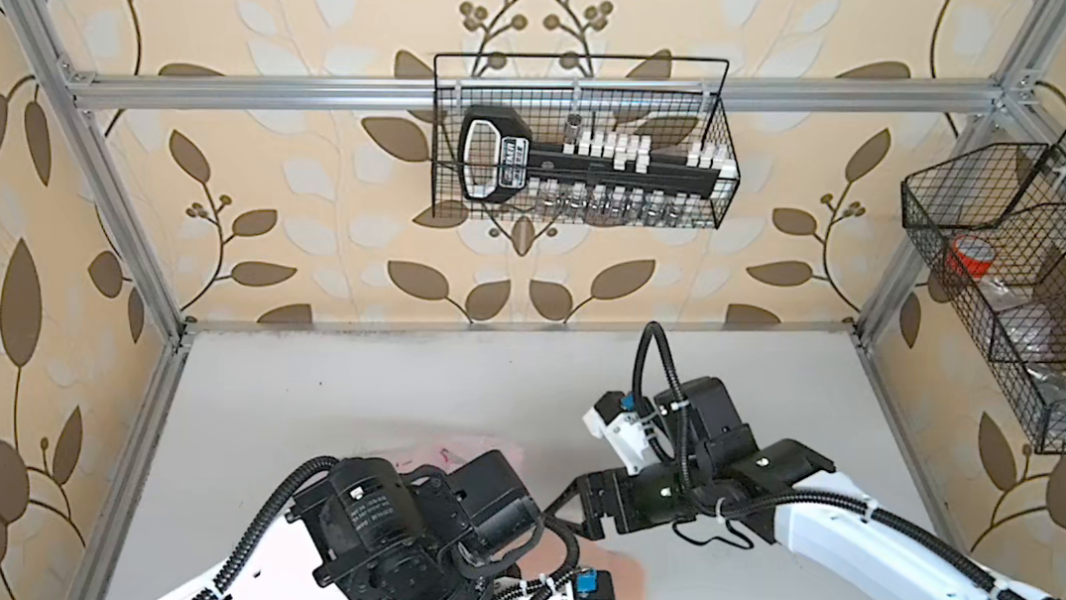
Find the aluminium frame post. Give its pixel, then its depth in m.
(173, 313), 1.239 m
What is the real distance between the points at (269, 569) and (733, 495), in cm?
38.0
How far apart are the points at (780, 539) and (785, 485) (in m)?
0.044
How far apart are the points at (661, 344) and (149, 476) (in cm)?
77.6
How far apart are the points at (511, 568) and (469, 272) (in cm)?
74.9
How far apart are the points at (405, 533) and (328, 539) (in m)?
0.045
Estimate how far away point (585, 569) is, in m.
0.527
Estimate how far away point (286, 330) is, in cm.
122.3
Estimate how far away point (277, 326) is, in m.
1.243
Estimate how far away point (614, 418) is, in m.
0.761
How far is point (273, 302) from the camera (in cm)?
123.7
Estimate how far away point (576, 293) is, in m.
1.211
